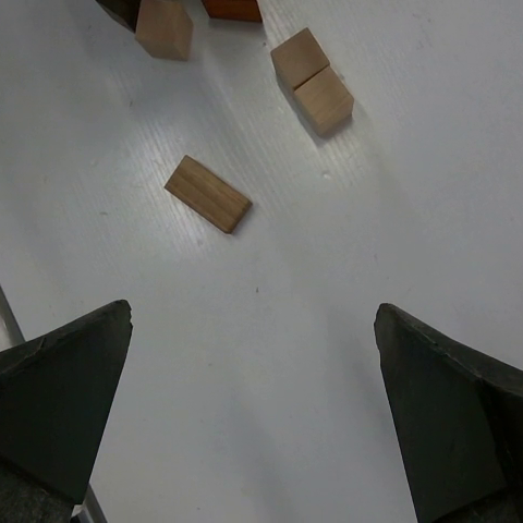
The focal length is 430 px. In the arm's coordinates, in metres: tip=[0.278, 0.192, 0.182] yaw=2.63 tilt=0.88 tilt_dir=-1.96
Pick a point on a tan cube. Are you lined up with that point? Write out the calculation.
Tan cube: pixel (165, 24)
Going straight down, the gripper lands at: (294, 283)
Gap right in the image ≈ -0.088 m
Gap up in the image ≈ 0.182 m
Image right, in the arm's axes = (cos(yaw), sin(yaw)) = (cos(2.63), sin(2.63)) = (-0.872, 0.490)
Image up, in the arm's axes = (-sin(yaw), cos(yaw)) = (-0.490, -0.872)
Move = gap right × image right + gap up × image up = -0.088 × (-0.872, 0.490) + 0.182 × (-0.490, -0.872) = (-0.012, -0.202) m
New position = tip + move = (0.278, 0.192) + (-0.012, -0.202) = (0.266, -0.010) m
Length of the move = √((-0.012)² + (-0.202)²) = 0.202 m
Lined up (within 0.02 m)? 0.202 ≥ 0.02, so no
